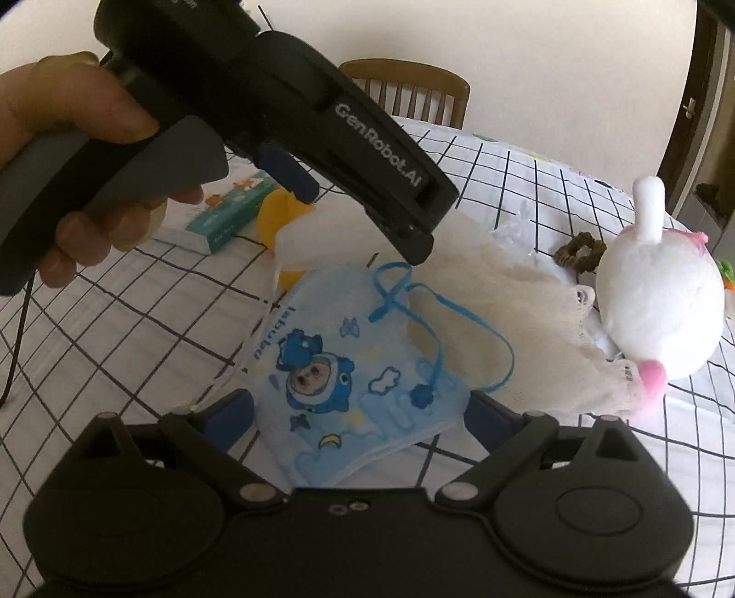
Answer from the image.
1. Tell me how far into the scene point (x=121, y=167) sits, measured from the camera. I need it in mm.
I'd say 81 mm.
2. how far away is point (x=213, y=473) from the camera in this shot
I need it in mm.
About 60 mm.
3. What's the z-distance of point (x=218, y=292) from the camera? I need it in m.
Depth: 0.213 m.
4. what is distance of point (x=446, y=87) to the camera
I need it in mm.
Roughly 803 mm from the viewpoint.
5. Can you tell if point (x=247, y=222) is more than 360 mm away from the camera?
No.
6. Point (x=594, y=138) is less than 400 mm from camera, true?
No.
